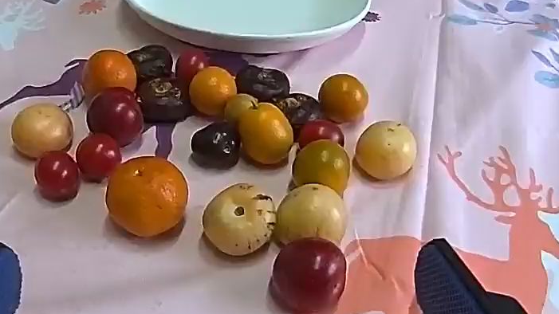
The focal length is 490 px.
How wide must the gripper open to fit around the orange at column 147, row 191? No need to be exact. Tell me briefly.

I'd put it at 5 centimeters.

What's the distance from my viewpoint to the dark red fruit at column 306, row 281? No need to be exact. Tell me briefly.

That's 24 centimeters.

